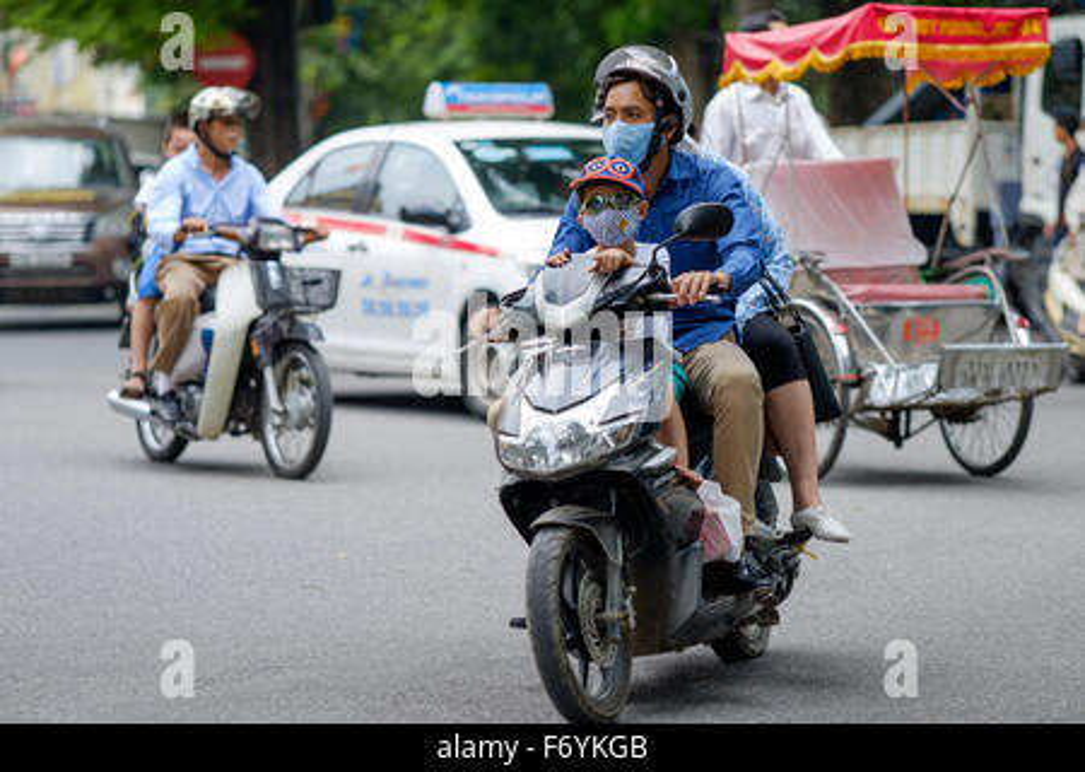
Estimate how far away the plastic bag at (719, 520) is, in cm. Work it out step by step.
Edges: (716, 482), (723, 560)
Physical size ≈ 20.1 cm
Size in pixels = sqrt((723 - 716)^2 + (560 - 482)^2) = 78 px
Focal length ≈ 4050 px
Depth = focal length * physical size / size in pixels = 4050 * 20.1 / 78 = 1043.7 cm
